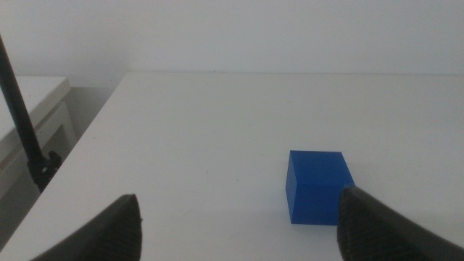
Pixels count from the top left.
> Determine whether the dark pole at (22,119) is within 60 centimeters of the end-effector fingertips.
yep
